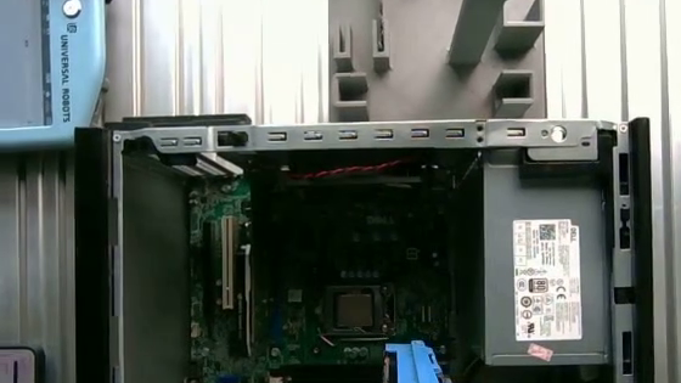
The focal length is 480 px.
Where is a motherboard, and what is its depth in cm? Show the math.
Location: (314, 275)
Edges: (191, 306), (450, 310)
Apparent span = sqrt((450 - 191)^2 + (310 - 306)^2) = 259 px
Physical span ≈ 24.4 cm
Distance from the camera = focal length * physical span / apparent span = 480 * 24.4 / 259 = 45.2 cm
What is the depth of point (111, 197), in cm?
30.3
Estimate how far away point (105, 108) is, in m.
0.471
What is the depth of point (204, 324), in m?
0.452
